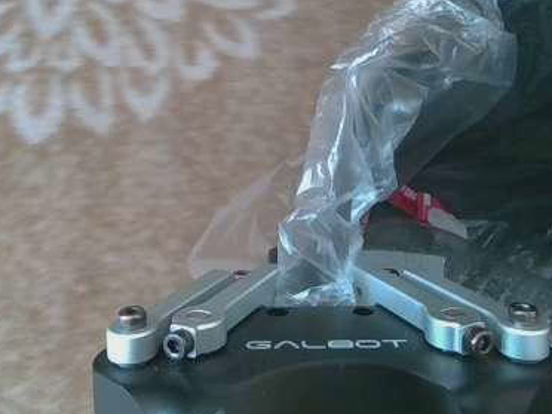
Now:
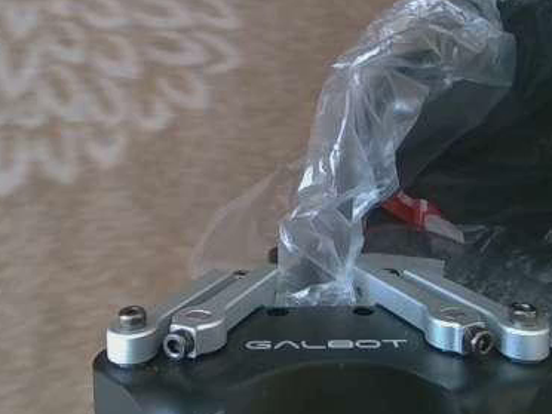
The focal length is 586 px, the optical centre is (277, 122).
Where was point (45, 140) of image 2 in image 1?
[81, 85]
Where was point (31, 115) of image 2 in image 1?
[67, 57]
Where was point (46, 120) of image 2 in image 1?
[82, 64]
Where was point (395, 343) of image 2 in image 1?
on the gripper
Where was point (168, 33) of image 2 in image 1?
out of view
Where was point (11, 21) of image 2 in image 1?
out of view
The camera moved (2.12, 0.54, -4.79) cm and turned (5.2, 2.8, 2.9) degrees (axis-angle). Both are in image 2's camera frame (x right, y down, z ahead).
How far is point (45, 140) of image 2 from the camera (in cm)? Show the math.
Same point in image 1: (81, 85)
Lens distortion: small
Corrected for the turn = (81, 85) rotated by (-5.2, -2.8, -2.9) degrees = (48, 149)
Disparity in y = 149 - 140 = 9 px, too small to triangulate
Depth ~ 50.8 cm
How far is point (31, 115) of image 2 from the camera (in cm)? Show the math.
Same point in image 1: (67, 57)
Lens distortion: small
Corrected for the turn = (67, 57) rotated by (-5.2, -2.8, -2.9) degrees = (34, 121)
Disparity in y = 121 - 115 = 6 px, too small to triangulate
Depth ~ 51.6 cm
